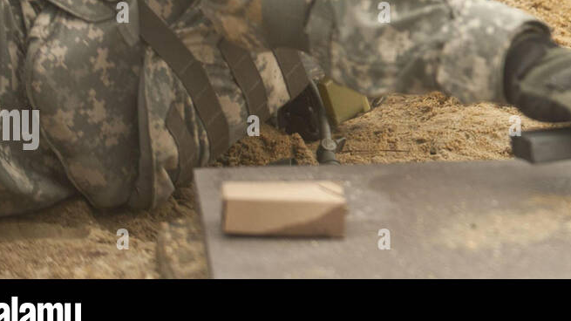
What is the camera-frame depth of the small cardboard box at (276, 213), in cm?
437.5
